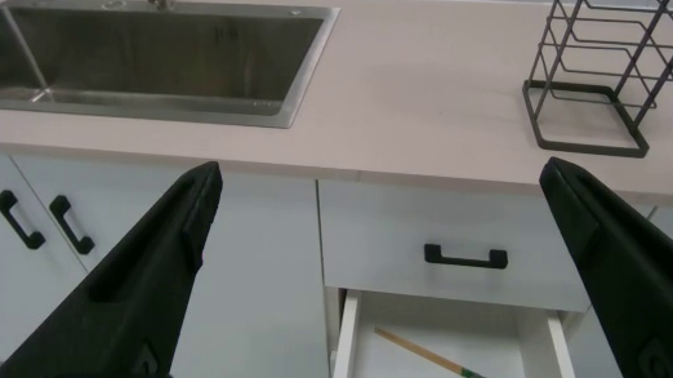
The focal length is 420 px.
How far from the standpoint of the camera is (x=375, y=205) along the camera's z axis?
49.0cm

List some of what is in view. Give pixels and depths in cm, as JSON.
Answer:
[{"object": "chopstick", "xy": [440, 360], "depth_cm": 69.5}, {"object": "drawer", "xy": [341, 350], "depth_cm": 58.0}]

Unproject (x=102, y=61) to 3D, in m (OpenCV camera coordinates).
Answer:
(-0.493, -0.269, 0.923)

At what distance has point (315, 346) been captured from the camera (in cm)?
70.8

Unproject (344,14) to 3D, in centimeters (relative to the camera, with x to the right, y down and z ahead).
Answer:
(1.8, -33.6, 82.8)

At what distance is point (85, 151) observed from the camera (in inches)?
19.19

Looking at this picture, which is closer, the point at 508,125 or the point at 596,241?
the point at 596,241

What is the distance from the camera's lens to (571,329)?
605 mm

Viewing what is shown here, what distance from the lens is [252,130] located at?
50.6 cm

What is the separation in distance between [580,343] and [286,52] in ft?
2.36

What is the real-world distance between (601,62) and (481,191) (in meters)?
0.40

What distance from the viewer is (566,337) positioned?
0.62m

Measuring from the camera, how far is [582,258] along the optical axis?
4.18 inches

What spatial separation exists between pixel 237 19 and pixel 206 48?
0.299 ft

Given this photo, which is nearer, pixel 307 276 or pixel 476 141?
pixel 476 141

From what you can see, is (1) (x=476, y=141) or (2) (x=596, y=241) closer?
(2) (x=596, y=241)

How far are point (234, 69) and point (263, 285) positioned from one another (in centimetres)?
47.6

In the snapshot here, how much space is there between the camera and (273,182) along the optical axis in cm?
48.9
